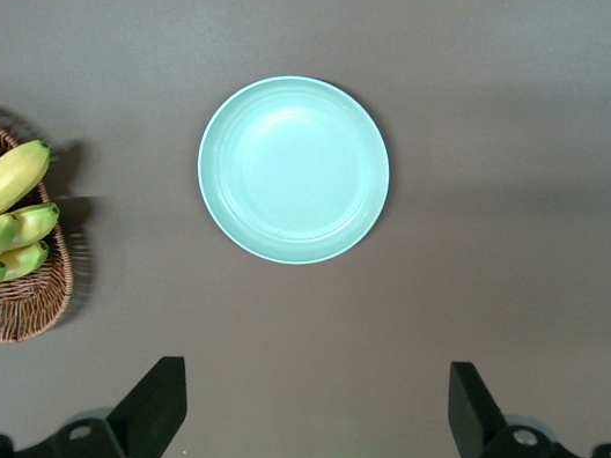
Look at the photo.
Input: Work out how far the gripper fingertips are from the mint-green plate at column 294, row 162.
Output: 34.4 cm
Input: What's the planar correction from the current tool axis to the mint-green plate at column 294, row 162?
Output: left by 4.6 cm, then up by 9.2 cm
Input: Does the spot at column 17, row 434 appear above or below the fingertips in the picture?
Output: below
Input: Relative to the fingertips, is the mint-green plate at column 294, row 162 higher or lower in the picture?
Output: higher
